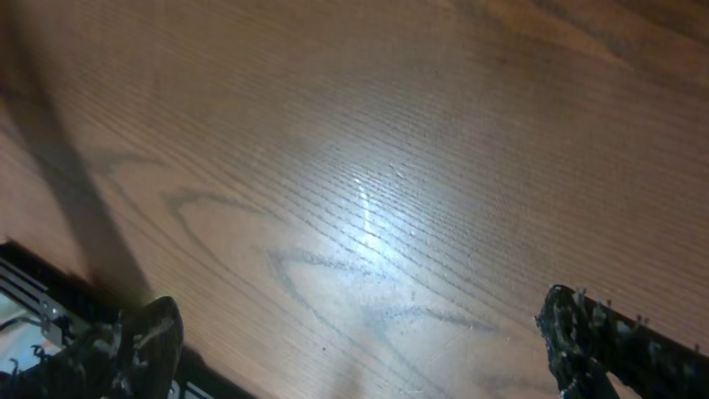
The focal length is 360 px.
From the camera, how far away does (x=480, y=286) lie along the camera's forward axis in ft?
0.814

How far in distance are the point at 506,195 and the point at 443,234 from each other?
0.159 ft

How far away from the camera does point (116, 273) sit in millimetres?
383

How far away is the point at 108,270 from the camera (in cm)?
38.7

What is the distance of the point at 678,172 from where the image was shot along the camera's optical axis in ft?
0.630

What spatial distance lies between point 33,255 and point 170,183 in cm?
25.9

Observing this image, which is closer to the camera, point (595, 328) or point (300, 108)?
point (595, 328)

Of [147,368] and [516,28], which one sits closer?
[147,368]

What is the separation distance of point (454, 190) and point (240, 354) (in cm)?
26.3

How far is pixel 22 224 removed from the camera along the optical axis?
0.418 meters

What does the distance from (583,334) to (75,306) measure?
48.0 cm

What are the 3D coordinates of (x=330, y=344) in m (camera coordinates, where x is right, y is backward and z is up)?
(-0.017, -0.307, -0.125)

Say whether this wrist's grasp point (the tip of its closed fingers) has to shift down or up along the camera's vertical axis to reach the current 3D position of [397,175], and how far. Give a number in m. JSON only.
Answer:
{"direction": "up", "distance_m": 0.050}

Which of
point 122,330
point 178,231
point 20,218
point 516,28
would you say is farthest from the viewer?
point 20,218

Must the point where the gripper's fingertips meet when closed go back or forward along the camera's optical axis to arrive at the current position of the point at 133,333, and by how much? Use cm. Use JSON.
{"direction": "back", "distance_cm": 1.9}

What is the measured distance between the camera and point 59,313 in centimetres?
39.0

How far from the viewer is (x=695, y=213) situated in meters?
0.195

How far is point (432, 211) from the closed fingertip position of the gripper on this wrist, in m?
0.162

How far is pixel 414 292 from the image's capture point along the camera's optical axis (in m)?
0.267

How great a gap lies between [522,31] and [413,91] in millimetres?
68

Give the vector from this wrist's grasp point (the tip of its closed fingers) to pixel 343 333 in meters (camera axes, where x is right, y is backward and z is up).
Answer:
(-0.006, -0.205, -0.078)

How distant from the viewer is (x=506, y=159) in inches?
8.66

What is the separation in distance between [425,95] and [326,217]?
114mm

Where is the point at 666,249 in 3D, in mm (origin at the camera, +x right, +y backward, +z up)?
(181, -204, -30)

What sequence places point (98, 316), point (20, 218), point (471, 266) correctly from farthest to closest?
1. point (20, 218)
2. point (98, 316)
3. point (471, 266)

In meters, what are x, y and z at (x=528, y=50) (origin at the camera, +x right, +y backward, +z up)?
(0.100, -0.200, 0.083)

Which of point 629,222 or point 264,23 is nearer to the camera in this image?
point 629,222
